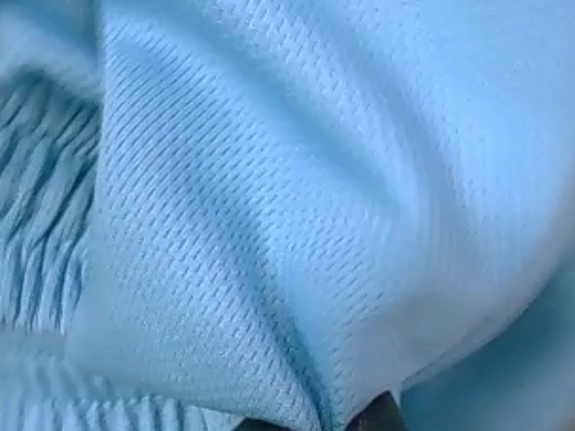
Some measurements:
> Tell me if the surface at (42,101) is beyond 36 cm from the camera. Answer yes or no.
no
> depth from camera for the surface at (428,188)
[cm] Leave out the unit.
11.2
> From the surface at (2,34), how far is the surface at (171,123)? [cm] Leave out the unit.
6.9
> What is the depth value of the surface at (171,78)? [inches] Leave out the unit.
4.7
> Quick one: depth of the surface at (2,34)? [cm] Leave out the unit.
16.6
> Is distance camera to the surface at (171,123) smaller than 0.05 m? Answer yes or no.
no
